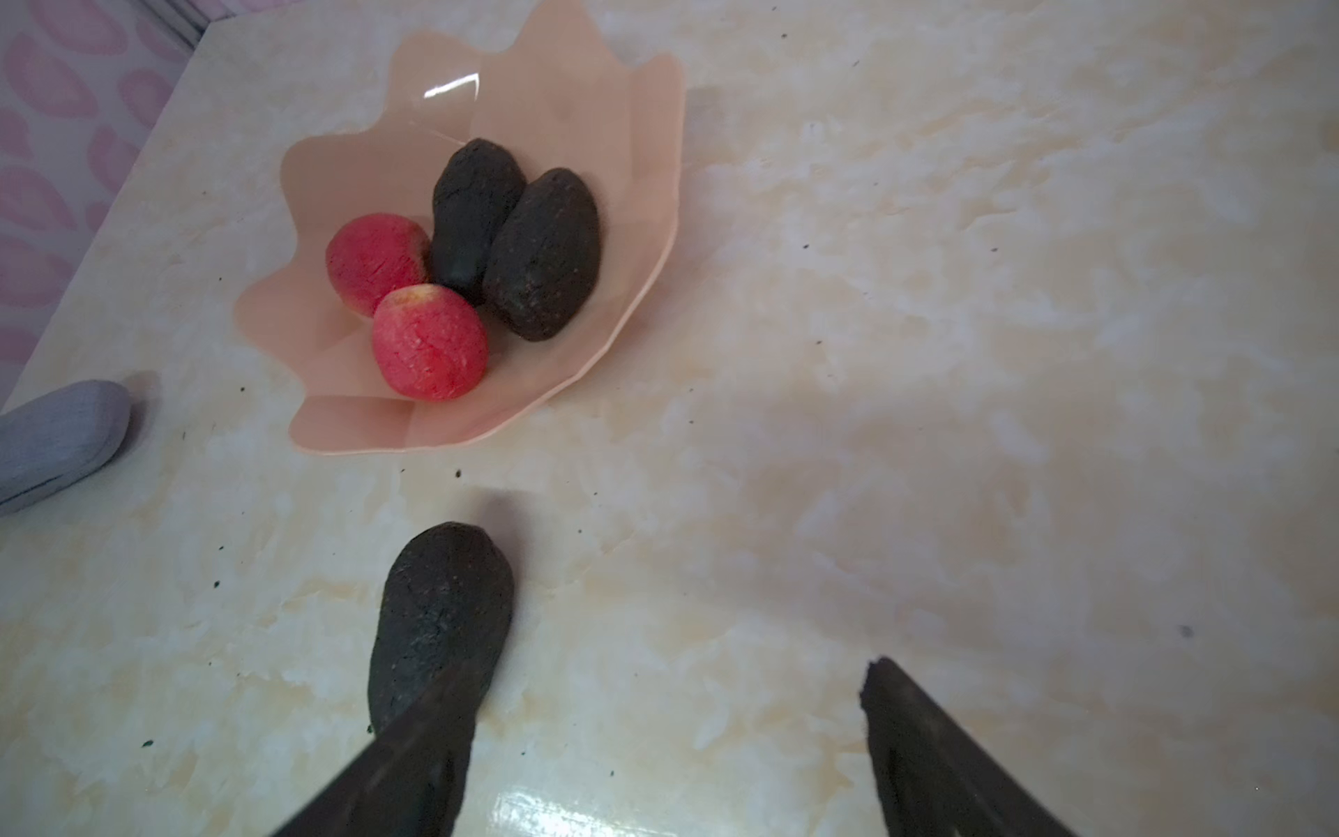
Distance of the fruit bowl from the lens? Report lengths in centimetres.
About 27.4 cm.
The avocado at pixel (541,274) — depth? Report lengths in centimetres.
About 22.7 cm.
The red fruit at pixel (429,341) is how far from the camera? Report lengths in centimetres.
About 21.9 cm.
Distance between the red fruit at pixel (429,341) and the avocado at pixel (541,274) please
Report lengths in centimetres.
About 6.0 cm.
